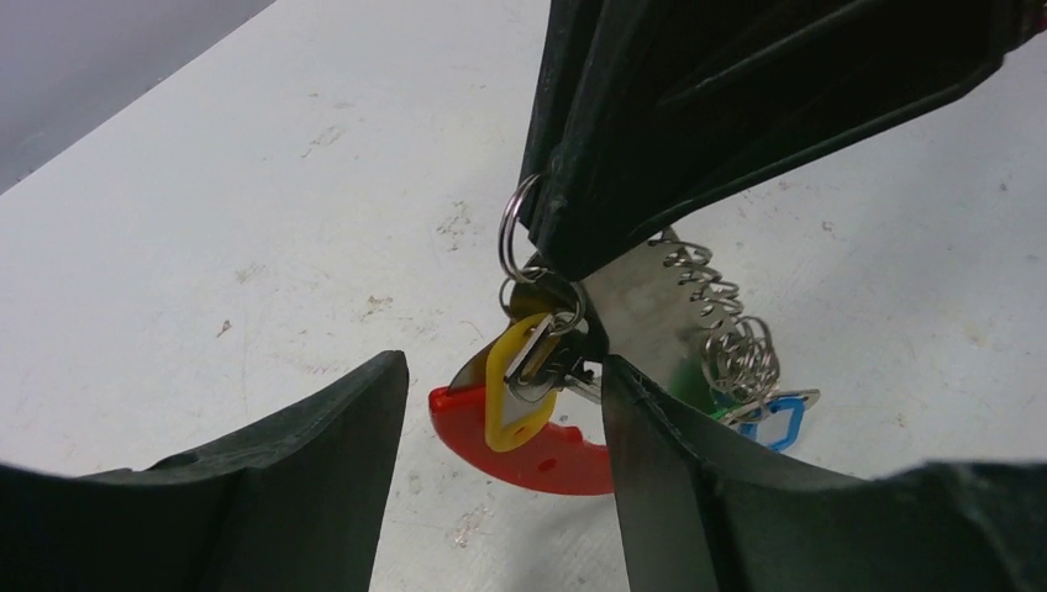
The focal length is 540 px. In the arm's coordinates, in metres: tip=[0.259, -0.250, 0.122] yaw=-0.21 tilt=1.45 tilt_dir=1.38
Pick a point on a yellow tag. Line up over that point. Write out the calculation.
Yellow tag: pixel (503, 437)
Spot straight below the gripper: (551, 469)
Error right in the image ≈ 0.000 m
Error up in the image ≈ -0.020 m, after correcting for the viewing angle (in raw pixels, the point is above the landing spot)
Image right, in the arm's axes = (cos(yaw), sin(yaw)) = (cos(-0.21), sin(-0.21)) = (0.978, -0.208)
Image up, in the arm's axes = (-sin(yaw), cos(yaw)) = (0.208, 0.978)
Move = error right * image right + error up * image up = 0.000 * (0.978, -0.208) + (-0.020) * (0.208, 0.978) = (-0.004, -0.020) m
Target = tip + move = (0.259, -0.250) + (-0.004, -0.020) = (0.255, -0.270) m
Distance to move = sqrt((-0.004)^2 + (-0.020)^2) = 0.02040 m
Already lined up (within 0.02 m)? 0.02040 >= 0.02, so no
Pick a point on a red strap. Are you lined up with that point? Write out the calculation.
Red strap: pixel (557, 465)
Spot straight below the gripper: (551, 469)
Error right in the image ≈ 0.011 m
Error up in the image ≈ -0.018 m
Image right, in the arm's axes = (cos(yaw), sin(yaw)) = (cos(-0.21), sin(-0.21)) = (0.978, -0.208)
Image up, in the arm's axes = (-sin(yaw), cos(yaw)) = (0.208, 0.978)
Move = error right * image right + error up * image up = 0.011 * (0.978, -0.208) + (-0.018) * (0.208, 0.978) = (0.007, -0.020) m
Target = tip + move = (0.259, -0.250) + (0.007, -0.020) = (0.266, -0.270) m
Distance to move = sqrt(0.007^2 + (-0.020)^2) = 0.021 m
Lined up (within 0.02 m)? 0.021 >= 0.02, so no
